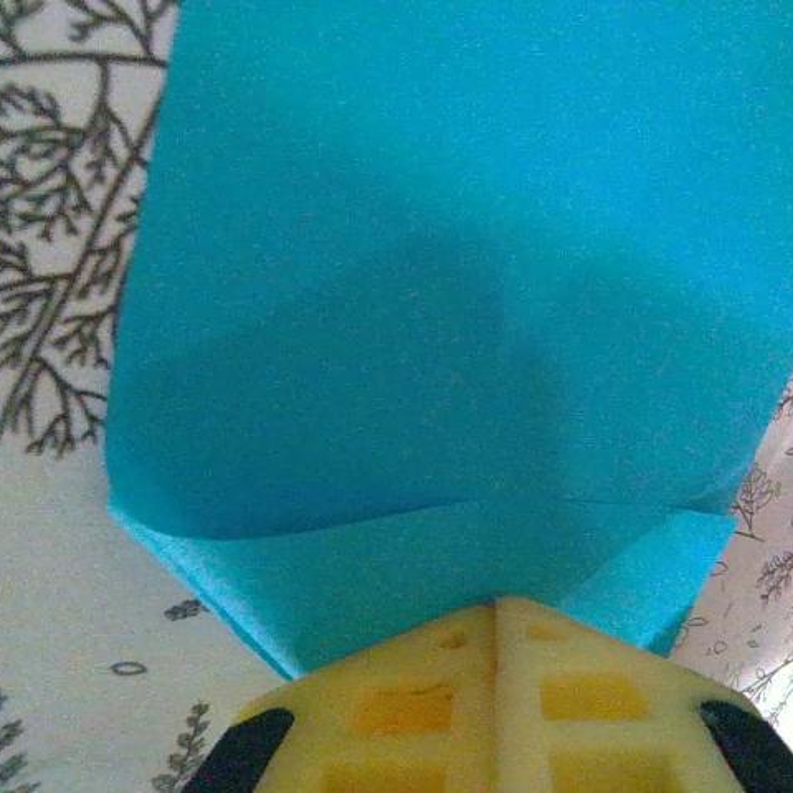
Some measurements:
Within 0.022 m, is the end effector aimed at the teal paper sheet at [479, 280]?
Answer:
no
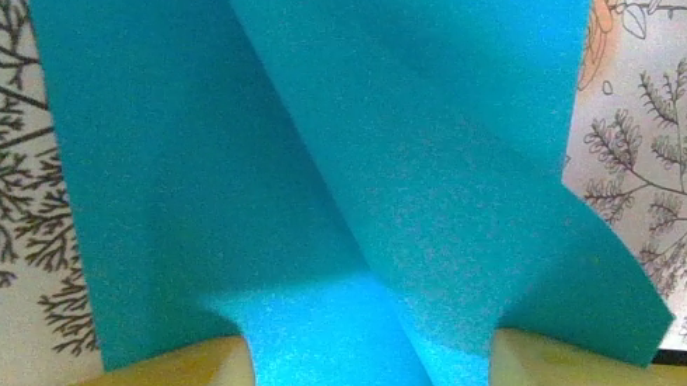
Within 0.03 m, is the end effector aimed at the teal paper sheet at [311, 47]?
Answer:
no
